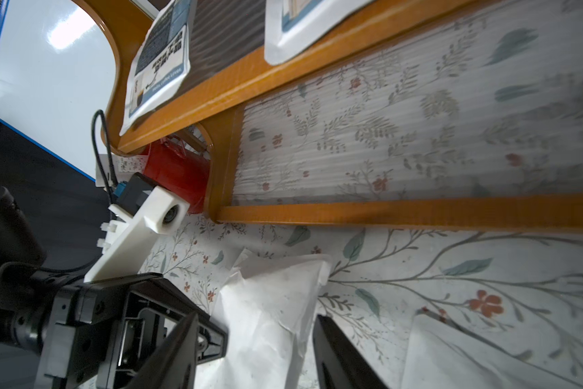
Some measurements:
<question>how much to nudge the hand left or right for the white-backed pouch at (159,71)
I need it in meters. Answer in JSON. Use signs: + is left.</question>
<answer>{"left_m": 0.079}</answer>
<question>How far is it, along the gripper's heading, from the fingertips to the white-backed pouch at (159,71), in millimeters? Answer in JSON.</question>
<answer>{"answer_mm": 136}</answer>
